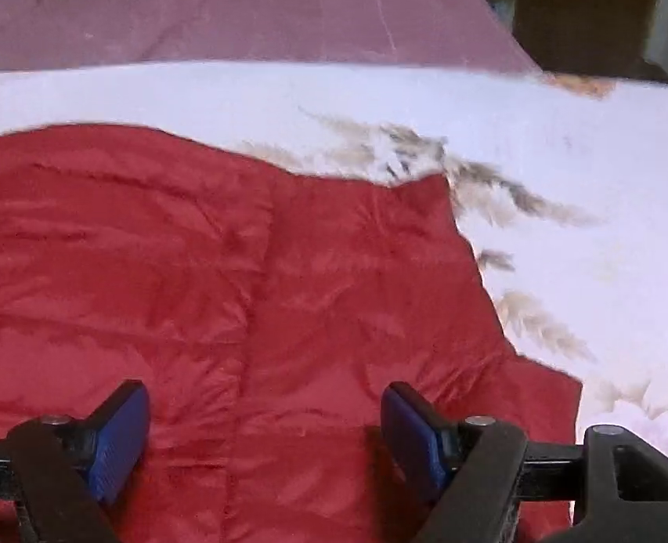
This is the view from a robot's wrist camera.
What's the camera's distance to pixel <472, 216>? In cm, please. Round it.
31
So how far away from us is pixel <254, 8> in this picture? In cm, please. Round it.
135
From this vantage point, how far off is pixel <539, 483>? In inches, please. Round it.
4
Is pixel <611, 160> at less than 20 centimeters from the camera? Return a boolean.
false
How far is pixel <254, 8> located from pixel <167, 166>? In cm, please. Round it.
125
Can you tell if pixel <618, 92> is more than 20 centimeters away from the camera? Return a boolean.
true
